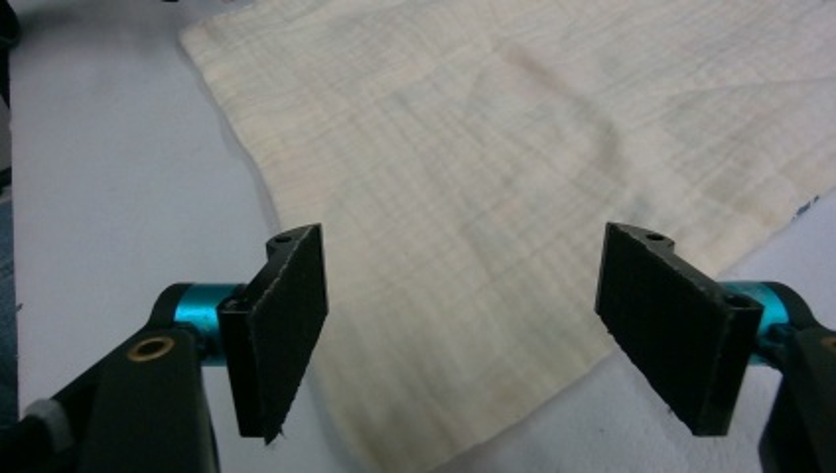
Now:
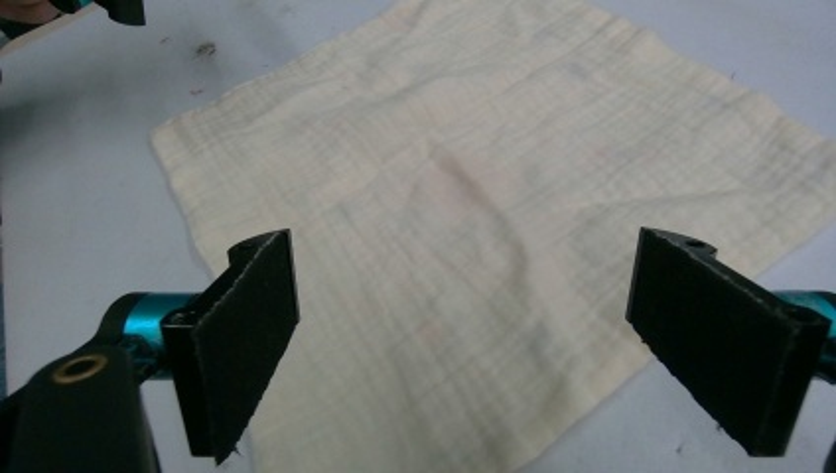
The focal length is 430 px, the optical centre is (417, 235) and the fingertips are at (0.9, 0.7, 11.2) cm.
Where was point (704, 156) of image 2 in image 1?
[808, 46]
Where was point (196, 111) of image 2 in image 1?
[229, 14]
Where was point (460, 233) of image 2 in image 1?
[535, 117]
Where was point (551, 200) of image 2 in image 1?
[635, 87]
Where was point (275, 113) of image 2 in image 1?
[318, 14]
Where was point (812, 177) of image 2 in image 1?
out of view
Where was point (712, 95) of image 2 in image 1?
out of view
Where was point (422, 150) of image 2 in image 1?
[486, 45]
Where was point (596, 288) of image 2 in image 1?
[697, 168]
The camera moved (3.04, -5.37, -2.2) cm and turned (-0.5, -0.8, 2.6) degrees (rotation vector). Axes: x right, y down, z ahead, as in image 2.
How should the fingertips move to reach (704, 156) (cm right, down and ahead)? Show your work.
Same point in image 1: (808, 46)
Lens distortion: small
Corrected for the turn = (808, 46) rotated by (0.5, 0.8, -2.6) degrees = (811, 21)
Shift in y = 21 - 156 = -135 px
Pixels from centre = 21 - 235 = -214 px
Depth = (focal length * move down - pixels from centre * move ahead) / shift = (430 * (-5.37) - (-214) * (-2.2)) / (-135) = (-2309.1 - 470.8) / (-135) = -2779.9 / (-135) = 20.6 cm
Right of the camera: about 13.9 cm
Down from the camera: about -3.8 cm
Offset = (right, down, depth) - fingertips = (13.9, -3.8, 20.6) - (0.9, 0.7, 11.2) = (13.0, -4.5, 9.4) cm
Between the fingers? no
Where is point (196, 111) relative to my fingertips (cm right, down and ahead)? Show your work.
Same point in image 1: (229, 14)
Lens distortion: small
Corrected for the turn = (229, 14) rotated by (0.5, 0.8, -2.6) degrees = (225, 19)
Shift in y = 19 - 111 = -92 px
Pixels from centre = 19 - 235 = -216 px
Depth = (focal length * move down - pixels from centre * move ahead) / shift = (430 * (-5.37) - (-216) * (-2.2)) / (-92) = (-2309.1 - 475.2) / (-92) = -2784.3 / (-92) = 30.3 cm
Right of the camera: about -15.8 cm
Down from the camera: about -8.8 cm
Offset = (right, down, depth) - fingertips = (-15.8, -8.8, 30.3) - (0.9, 0.7, 11.2) = (-16.7, -9.5, 19.1) cm
Between the fingers? no
